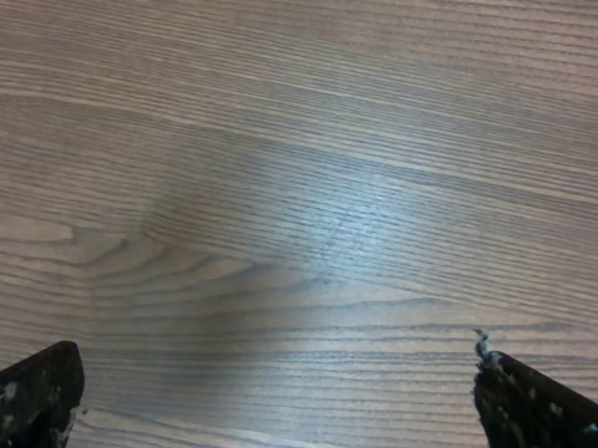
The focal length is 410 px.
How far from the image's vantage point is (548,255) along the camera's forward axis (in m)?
0.313

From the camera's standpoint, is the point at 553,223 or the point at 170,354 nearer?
the point at 170,354

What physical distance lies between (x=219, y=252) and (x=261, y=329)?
6.3 cm

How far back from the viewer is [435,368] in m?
0.302

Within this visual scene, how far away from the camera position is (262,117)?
0.295 meters

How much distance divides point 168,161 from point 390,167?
162 millimetres

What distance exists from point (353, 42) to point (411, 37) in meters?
0.045

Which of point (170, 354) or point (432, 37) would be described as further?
point (432, 37)

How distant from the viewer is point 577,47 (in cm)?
31.9

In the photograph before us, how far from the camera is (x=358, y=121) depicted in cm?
30.2

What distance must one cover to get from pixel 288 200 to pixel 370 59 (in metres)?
0.123

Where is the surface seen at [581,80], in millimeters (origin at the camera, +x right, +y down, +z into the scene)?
(218, -111, 318)

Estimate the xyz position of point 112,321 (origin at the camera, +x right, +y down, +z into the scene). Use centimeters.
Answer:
(-13.2, 6.9, 28.2)

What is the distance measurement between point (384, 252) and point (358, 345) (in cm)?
7.1

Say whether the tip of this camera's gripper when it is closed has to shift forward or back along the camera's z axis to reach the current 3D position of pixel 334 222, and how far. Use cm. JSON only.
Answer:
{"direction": "forward", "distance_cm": 20.3}

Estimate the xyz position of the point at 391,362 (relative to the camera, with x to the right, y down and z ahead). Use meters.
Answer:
(0.068, 0.102, 0.299)

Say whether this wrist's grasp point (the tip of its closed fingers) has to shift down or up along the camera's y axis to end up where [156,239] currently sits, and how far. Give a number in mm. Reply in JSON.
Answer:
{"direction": "up", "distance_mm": 23}

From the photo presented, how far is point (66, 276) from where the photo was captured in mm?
279

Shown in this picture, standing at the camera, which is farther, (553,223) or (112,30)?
(553,223)

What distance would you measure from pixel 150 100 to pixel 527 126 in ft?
0.931

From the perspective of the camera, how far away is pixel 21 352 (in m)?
0.275

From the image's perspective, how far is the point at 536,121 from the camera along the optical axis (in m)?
0.314

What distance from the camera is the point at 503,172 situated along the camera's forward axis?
31.1 cm

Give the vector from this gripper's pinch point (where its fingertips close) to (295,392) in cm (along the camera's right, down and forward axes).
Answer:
(0.2, 8.8, 19.7)

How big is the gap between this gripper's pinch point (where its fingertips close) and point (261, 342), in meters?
0.204
